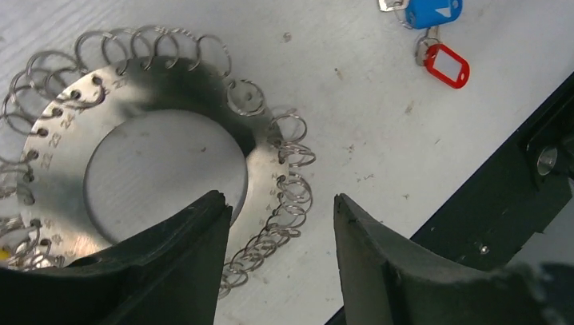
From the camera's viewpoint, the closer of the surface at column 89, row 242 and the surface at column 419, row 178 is the surface at column 89, row 242.
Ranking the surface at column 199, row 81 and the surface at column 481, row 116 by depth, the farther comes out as the surface at column 481, row 116.
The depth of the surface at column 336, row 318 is 28.0cm.
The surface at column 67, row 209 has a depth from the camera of 17.7cm.
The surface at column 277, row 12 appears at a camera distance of 19.4cm.
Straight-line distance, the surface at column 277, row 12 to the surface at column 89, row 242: 16.3cm.
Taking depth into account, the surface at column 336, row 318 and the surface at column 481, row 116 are 20.6cm apart.
